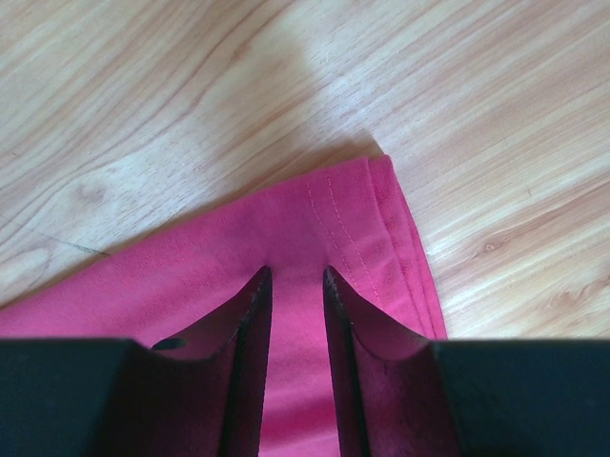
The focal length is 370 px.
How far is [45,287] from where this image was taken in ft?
0.473

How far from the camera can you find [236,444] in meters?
0.075

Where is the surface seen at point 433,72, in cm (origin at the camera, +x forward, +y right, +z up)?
(12.0, 4.3, 5.1)

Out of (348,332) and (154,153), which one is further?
(154,153)

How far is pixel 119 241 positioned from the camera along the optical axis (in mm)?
138

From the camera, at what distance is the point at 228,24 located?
10.7 cm

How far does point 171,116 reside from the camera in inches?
4.66

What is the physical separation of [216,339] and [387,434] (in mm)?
39

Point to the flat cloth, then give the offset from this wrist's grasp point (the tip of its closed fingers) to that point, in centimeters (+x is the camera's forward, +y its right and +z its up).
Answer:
(315, 228), offset (-1.1, 0.6, 2.0)

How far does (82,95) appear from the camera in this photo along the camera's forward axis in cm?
11.2

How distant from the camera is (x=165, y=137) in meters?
0.121

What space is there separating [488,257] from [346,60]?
0.105 m

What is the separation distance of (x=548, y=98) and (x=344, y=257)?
9.2 cm

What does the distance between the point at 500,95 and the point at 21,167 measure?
16.4 centimetres

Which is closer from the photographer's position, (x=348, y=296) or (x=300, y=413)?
(x=348, y=296)

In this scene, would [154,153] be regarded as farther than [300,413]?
No

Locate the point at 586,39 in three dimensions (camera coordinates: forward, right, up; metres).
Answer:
(0.120, 0.094, 0.062)

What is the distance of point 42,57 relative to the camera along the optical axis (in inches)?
4.19
